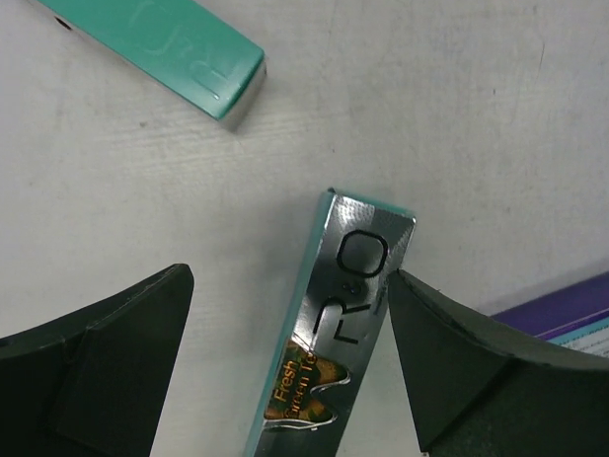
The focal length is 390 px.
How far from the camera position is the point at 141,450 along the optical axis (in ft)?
0.349

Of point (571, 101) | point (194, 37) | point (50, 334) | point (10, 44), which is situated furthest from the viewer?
point (571, 101)

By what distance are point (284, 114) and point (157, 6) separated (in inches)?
3.37

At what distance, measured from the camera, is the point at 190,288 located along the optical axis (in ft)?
0.501

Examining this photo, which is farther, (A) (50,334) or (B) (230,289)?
(B) (230,289)

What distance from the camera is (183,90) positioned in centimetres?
18.0

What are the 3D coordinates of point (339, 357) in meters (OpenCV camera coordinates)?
(0.019, 0.070, 0.209)

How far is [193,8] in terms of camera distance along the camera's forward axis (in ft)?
0.575

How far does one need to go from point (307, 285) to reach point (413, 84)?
13.7 centimetres

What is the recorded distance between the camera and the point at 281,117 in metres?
0.232

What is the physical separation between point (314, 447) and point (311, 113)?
19.4 centimetres

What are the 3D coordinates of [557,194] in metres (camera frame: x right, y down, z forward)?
(0.163, -0.022, 0.250)

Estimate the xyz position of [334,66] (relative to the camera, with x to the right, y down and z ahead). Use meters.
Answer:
(0.018, -0.096, 0.230)

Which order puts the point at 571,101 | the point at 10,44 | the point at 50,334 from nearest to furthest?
1. the point at 50,334
2. the point at 10,44
3. the point at 571,101

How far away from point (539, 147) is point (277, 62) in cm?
17.2

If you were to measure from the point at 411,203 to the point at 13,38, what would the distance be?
0.249 m

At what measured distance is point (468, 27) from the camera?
0.764 ft

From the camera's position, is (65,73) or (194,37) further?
(65,73)

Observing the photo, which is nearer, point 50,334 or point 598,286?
point 50,334

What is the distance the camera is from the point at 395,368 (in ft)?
0.842

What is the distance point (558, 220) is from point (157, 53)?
0.841ft

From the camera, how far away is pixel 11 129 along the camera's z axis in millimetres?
221

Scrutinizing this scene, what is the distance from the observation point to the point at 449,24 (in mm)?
232
